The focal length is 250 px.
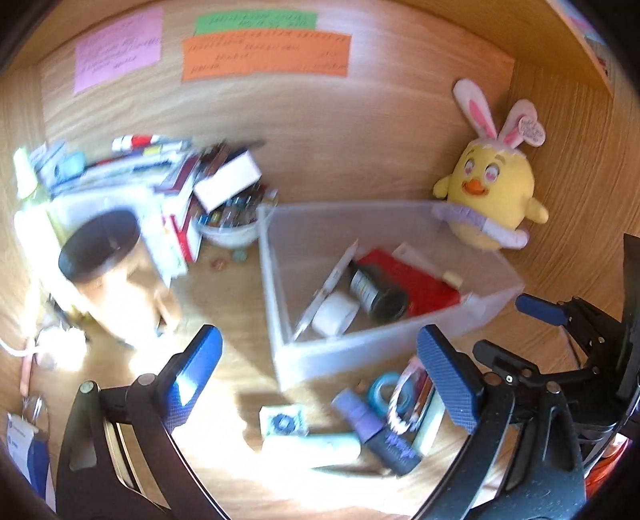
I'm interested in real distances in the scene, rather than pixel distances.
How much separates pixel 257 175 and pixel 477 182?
299 millimetres

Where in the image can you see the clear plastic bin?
[279,280]

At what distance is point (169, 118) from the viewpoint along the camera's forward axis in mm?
232

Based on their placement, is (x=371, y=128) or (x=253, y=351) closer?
(x=253, y=351)

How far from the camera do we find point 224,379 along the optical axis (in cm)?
18.6

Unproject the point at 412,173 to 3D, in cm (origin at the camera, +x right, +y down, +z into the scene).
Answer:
(15.4, -14.5, 37.6)

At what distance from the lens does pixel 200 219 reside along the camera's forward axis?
25.4 centimetres

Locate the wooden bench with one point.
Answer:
(224, 352)

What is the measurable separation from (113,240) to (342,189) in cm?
31.4

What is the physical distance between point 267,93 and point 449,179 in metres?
0.33

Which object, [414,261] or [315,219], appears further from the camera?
[414,261]

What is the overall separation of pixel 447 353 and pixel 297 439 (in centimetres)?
13.4

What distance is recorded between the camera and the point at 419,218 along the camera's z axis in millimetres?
303

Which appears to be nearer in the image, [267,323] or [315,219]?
[267,323]

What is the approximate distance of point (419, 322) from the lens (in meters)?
0.16

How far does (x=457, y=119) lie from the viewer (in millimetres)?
313

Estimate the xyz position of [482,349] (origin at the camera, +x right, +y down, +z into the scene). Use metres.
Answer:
(0.116, 0.064, 0.140)

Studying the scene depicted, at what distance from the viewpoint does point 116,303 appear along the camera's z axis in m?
0.14

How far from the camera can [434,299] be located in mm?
236
